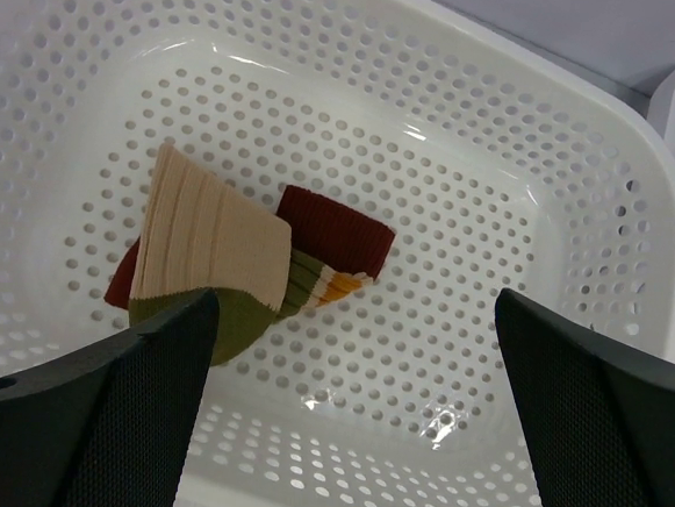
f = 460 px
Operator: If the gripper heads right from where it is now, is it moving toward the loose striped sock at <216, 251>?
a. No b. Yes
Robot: a. No
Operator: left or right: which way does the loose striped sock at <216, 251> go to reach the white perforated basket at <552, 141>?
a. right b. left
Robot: a. right
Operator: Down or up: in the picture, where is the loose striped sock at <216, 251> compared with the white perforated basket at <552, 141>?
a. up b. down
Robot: b. down
